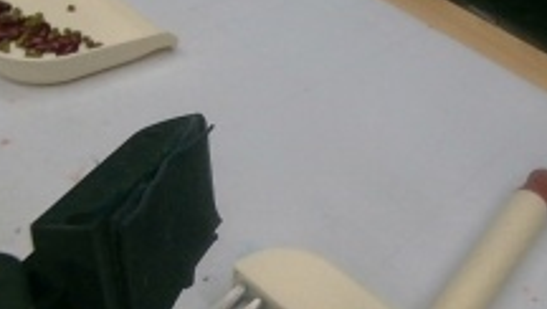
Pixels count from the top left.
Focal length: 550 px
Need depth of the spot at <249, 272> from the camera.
about 232 millimetres
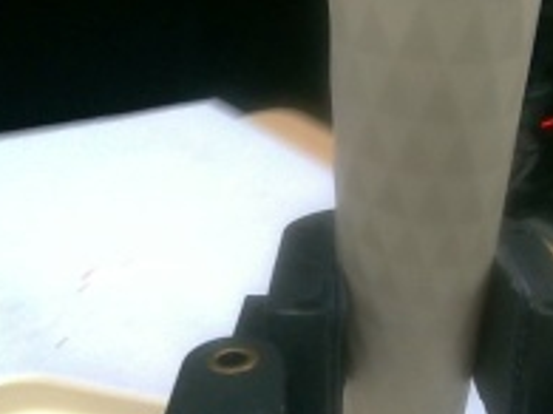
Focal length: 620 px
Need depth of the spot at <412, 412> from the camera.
about 92 millimetres
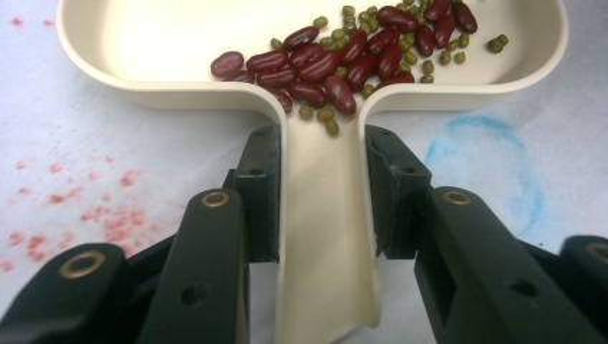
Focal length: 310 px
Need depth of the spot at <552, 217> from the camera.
about 113 millimetres
